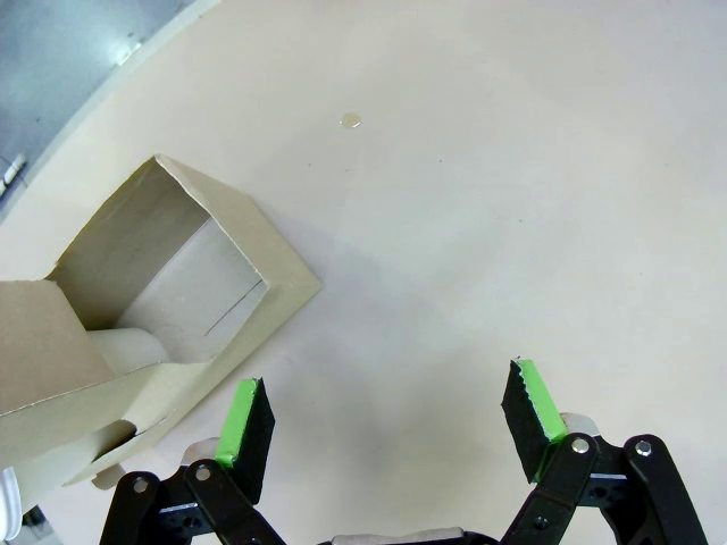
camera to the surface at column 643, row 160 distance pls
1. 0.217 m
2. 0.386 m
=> 1
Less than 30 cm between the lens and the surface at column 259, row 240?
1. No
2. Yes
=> 2
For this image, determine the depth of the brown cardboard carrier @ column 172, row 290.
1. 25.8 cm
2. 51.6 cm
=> 1
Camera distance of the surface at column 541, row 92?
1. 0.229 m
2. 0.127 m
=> 1
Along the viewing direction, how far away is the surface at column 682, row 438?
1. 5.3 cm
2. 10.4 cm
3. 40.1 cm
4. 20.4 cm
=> 4
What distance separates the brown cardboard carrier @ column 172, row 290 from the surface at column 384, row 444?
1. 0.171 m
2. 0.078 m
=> 1
